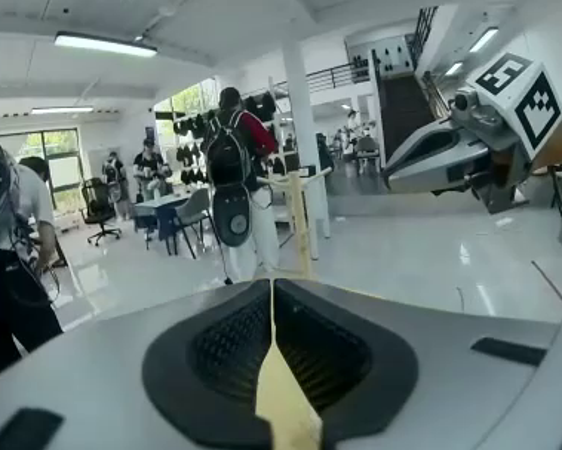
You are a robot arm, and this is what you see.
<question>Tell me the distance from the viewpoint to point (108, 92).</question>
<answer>2.97 m</answer>
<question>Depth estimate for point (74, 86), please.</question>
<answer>2.40 m</answer>
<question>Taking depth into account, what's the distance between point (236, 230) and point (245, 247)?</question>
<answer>0.23 m</answer>
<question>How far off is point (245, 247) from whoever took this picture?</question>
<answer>1.93 m</answer>
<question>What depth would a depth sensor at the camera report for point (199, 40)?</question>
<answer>2.35 m</answer>
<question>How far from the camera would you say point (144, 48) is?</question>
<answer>1.73 m</answer>
